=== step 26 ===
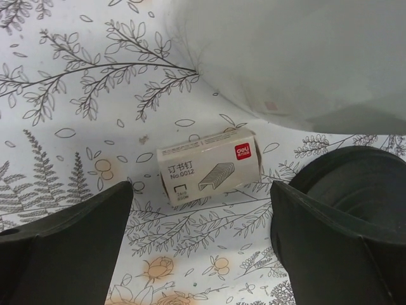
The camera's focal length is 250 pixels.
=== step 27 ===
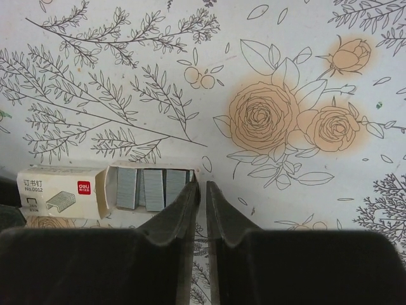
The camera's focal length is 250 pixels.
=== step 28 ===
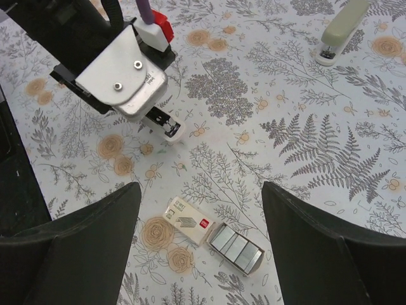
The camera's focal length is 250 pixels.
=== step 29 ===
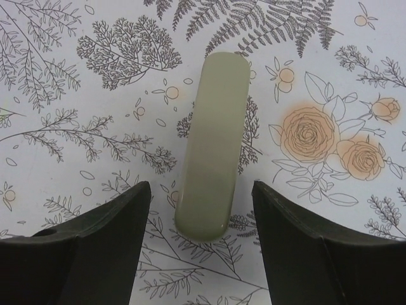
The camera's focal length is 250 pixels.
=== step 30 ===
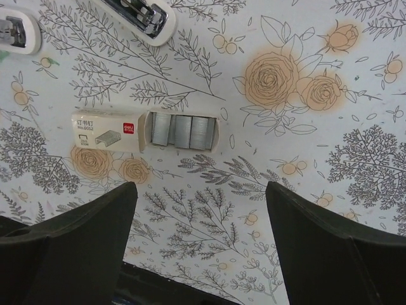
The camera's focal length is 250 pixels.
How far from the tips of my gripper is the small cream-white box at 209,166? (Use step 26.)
0.017 m.
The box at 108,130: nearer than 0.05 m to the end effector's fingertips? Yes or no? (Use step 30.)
No.
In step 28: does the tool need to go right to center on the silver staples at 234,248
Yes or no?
Yes.
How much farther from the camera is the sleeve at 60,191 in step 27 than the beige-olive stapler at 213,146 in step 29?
0.027 m.
